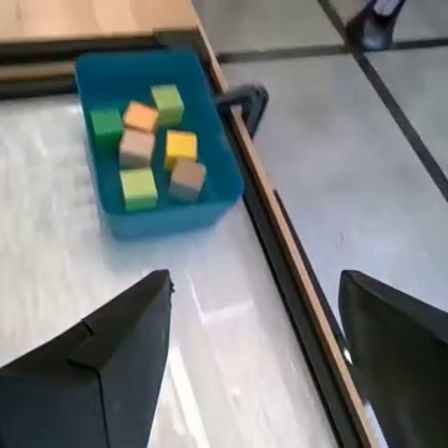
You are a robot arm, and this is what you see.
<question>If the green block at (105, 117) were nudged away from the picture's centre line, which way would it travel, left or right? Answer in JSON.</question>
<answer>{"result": "left"}</answer>
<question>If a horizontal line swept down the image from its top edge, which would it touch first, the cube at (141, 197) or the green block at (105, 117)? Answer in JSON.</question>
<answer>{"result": "the green block"}</answer>
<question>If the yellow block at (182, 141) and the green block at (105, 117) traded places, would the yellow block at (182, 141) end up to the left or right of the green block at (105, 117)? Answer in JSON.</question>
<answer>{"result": "left"}</answer>
